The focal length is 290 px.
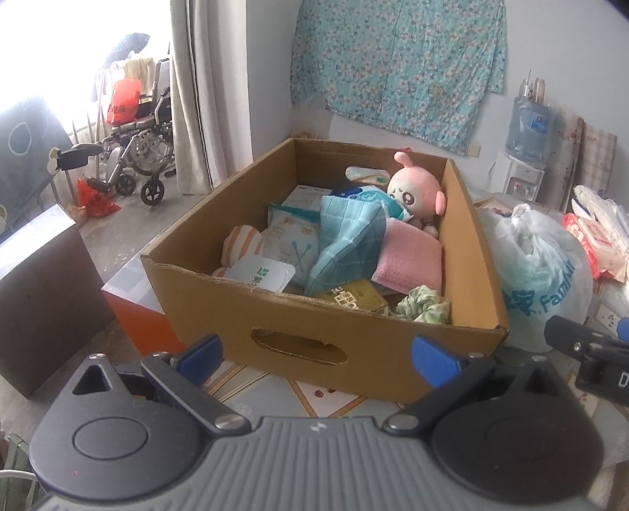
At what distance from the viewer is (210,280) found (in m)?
0.203

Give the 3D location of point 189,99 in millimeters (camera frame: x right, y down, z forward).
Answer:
(-737, -993, 1358)

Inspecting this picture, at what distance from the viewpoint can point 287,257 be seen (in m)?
0.362

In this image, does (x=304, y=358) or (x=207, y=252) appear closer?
(x=304, y=358)

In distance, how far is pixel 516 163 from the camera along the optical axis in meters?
1.384

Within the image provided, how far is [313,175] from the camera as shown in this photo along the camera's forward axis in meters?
0.527

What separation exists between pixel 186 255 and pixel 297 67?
2.036 metres

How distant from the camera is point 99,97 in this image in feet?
5.030

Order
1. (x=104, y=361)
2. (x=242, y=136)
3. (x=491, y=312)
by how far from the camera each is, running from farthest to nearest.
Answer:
(x=242, y=136) → (x=491, y=312) → (x=104, y=361)

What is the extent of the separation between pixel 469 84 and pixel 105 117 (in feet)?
8.321

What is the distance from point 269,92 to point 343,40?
63.0cm

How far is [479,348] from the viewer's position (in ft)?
0.571

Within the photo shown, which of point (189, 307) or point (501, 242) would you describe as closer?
point (189, 307)

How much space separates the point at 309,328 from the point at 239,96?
5.352 ft

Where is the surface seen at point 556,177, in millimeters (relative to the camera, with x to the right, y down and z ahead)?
(1552, -619, 1377)

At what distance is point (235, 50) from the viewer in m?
1.231

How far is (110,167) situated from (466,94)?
7.418ft

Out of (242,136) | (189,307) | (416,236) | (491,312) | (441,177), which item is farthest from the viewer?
(242,136)

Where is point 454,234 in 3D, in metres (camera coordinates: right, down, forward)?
(0.169, -0.047, 0.337)

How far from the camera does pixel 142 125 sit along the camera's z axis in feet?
4.881

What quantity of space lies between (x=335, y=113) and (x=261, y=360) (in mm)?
1987

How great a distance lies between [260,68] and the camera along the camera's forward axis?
138.3 cm

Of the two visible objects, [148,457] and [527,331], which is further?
[527,331]
